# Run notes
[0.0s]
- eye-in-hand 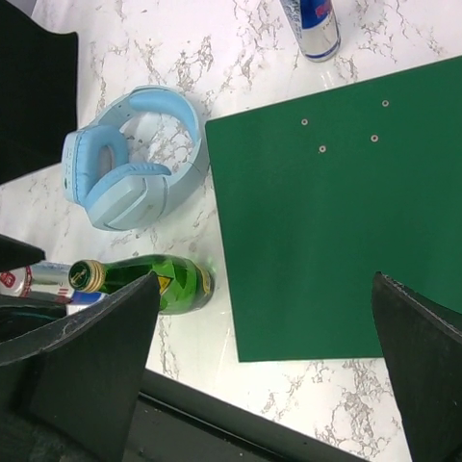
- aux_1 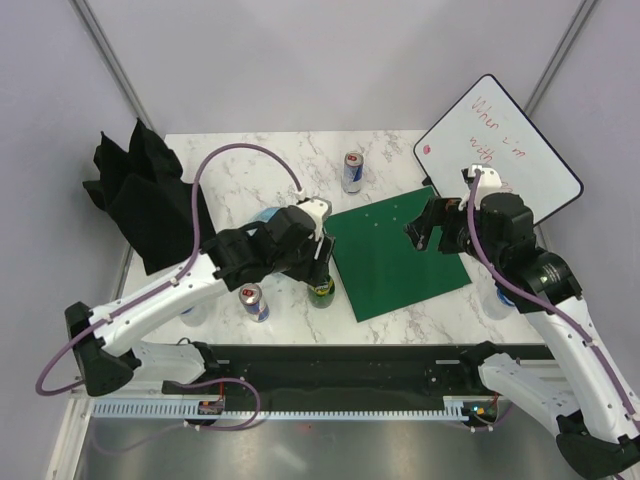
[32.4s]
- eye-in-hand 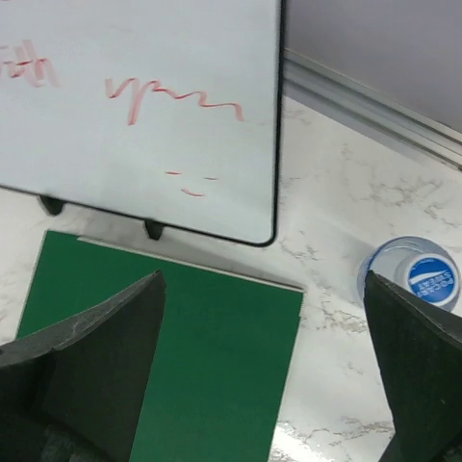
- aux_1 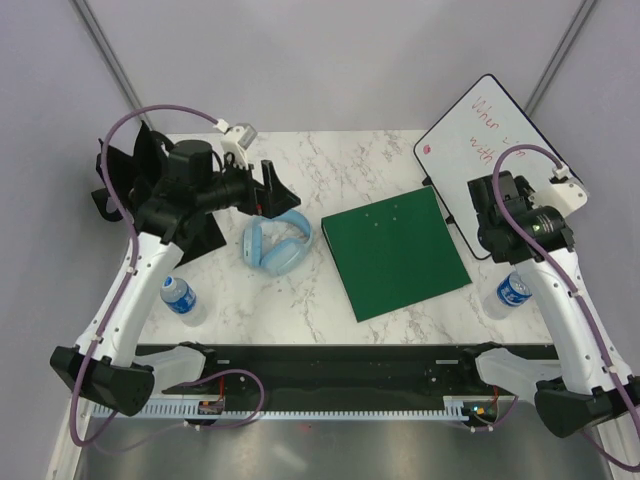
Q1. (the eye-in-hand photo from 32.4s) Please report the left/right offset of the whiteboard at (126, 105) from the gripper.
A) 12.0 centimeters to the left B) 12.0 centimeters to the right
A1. A)

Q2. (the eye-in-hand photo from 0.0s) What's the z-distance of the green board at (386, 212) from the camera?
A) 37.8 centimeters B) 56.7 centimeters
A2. A)

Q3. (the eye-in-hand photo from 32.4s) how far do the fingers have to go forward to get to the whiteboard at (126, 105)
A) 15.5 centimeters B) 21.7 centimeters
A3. B)

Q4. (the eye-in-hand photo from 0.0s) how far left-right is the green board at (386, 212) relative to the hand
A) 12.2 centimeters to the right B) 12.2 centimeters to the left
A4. A)

